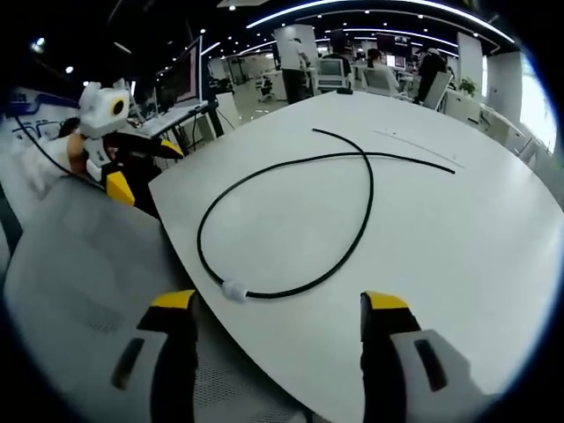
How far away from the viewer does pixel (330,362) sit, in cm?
Depth: 14 centimetres.
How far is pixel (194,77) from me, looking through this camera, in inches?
Its depth is about 17 inches.
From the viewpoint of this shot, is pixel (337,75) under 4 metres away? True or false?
True.
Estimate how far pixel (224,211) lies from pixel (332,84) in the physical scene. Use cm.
roughly 285 centimetres
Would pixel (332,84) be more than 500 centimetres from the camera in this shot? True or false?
False.
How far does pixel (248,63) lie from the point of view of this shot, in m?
The camera is 4.11 metres from pixel (248,63).
